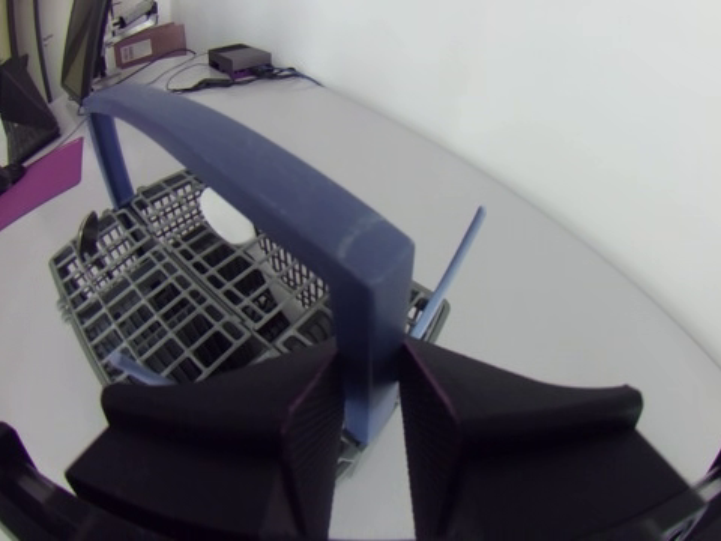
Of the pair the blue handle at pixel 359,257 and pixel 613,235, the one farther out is pixel 613,235.
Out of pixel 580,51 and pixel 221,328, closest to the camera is pixel 221,328.
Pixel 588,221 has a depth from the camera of 39.7 cm.
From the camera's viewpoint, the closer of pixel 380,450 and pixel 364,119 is pixel 380,450.
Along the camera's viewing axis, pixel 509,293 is 33.2 cm out.
